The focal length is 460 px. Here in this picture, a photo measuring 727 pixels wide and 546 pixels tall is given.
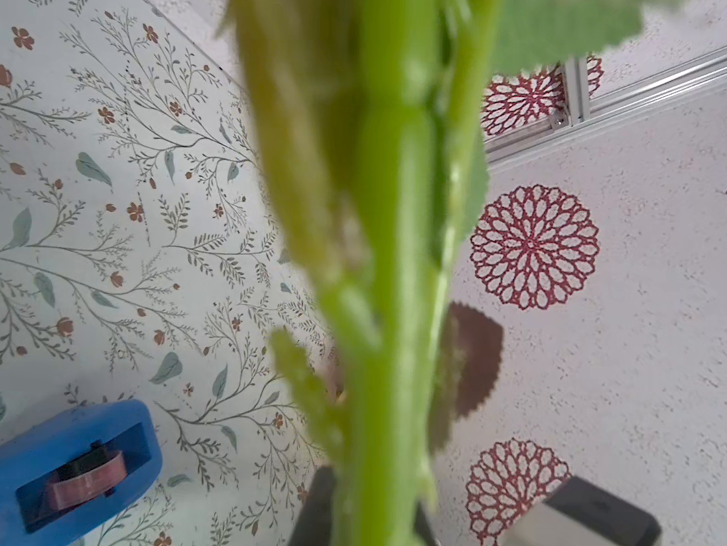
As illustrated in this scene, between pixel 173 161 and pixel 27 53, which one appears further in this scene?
pixel 173 161

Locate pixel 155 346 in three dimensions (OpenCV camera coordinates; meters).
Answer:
(-0.163, 0.053, 0.371)

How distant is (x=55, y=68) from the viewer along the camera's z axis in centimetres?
34.5

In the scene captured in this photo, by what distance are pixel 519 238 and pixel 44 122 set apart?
2.182ft

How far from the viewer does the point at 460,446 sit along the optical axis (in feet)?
2.462

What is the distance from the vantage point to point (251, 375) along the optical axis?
1.505 feet

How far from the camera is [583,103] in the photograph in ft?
2.238

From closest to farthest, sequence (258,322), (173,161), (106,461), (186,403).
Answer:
1. (106,461)
2. (186,403)
3. (173,161)
4. (258,322)

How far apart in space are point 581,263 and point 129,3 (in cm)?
68.0

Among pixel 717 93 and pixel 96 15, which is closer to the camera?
pixel 96 15

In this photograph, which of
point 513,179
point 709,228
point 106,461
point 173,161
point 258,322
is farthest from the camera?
point 513,179

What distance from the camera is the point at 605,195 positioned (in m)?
0.724

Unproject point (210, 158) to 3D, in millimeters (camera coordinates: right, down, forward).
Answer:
(-163, -115, 485)

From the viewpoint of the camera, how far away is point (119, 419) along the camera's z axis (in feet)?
0.936

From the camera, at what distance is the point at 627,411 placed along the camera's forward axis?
65.3 centimetres

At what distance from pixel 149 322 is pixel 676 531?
0.668 m

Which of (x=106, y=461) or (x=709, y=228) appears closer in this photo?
(x=106, y=461)

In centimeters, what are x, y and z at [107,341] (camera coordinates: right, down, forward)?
(-18.2, 4.4, 33.7)

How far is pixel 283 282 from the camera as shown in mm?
548

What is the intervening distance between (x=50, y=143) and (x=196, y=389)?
209mm

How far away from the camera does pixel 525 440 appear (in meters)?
0.708

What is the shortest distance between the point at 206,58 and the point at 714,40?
2.308ft
